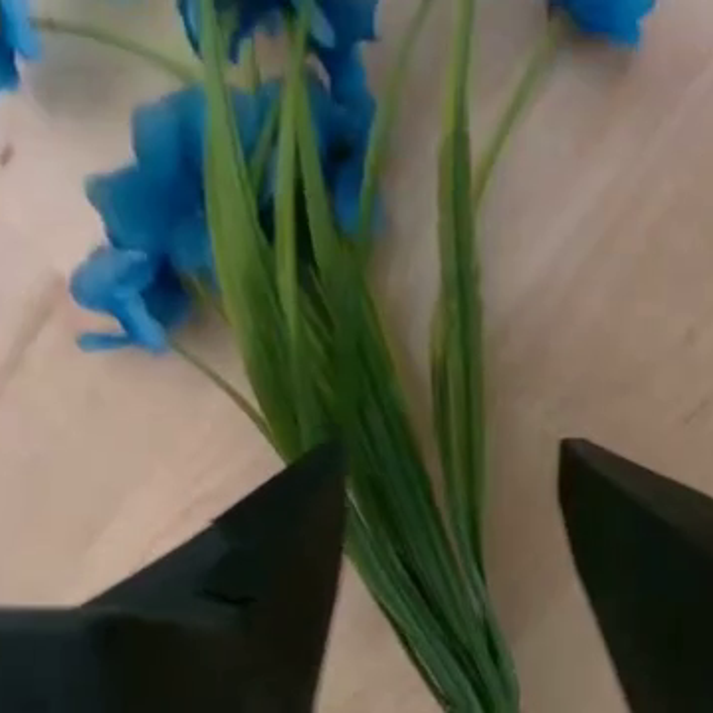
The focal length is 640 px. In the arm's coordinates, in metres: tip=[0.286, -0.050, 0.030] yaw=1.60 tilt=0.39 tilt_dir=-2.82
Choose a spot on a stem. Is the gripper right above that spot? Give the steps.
Stem: pixel (173, 62)
Where the gripper would land: (450, 457)
Gap right in the image ≈ -0.069 m
Gap up in the image ≈ 0.096 m
Image right, in the arm's axes = (cos(yaw), sin(yaw)) = (cos(1.60), sin(1.60)) = (-0.029, 1.000)
Image up, in the arm's axes = (-sin(yaw), cos(yaw)) = (-1.000, -0.029)
Move = gap right × image right + gap up × image up = -0.069 × (-0.029, 1.000) + 0.096 × (-1.000, -0.029) = (-0.094, -0.072) m
Target = tip + move = (0.286, -0.050) + (-0.094, -0.072) = (0.192, -0.122) m
Distance to move = √((-0.094)² + (-0.072)²) = 0.118 m
Lined up (within 0.02 m)? 0.118 ≥ 0.02, so no
